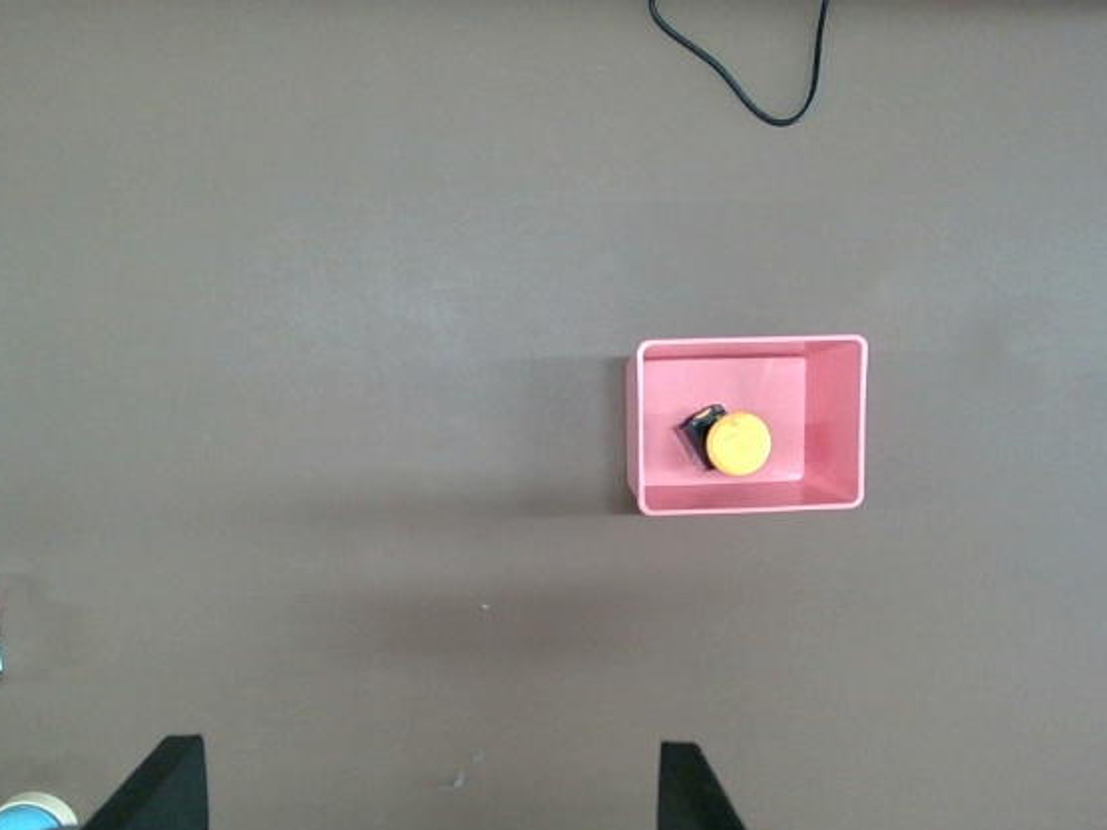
I need to know whether the yellow button is too wide for fingers that open to 9 cm. Is it? Answer in JSON.
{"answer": false}
how far and which way, in camera directions (left/right, up/down, forward/back), is the pink tray located at (801, 383) from the yellow button located at (739, 442)? In centimeters, please. Use signs: + is right and down and forward. Answer in JSON.
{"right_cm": 6.9, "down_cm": -4.6, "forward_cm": 7.6}
